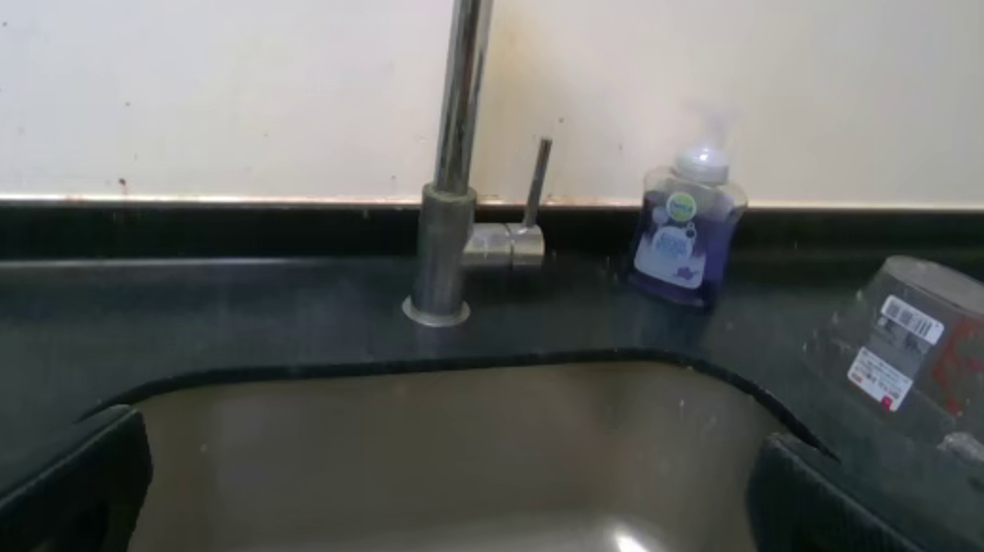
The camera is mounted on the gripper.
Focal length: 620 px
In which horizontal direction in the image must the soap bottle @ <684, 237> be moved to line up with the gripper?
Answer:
left
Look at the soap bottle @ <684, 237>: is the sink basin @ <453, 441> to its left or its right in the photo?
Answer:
left
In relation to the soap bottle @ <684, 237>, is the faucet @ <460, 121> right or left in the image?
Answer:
left
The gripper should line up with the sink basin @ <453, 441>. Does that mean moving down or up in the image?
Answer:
down
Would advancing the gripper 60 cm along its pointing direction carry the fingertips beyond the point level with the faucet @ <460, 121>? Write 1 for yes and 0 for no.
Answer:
1
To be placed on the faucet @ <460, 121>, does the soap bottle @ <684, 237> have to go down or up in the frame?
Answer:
up
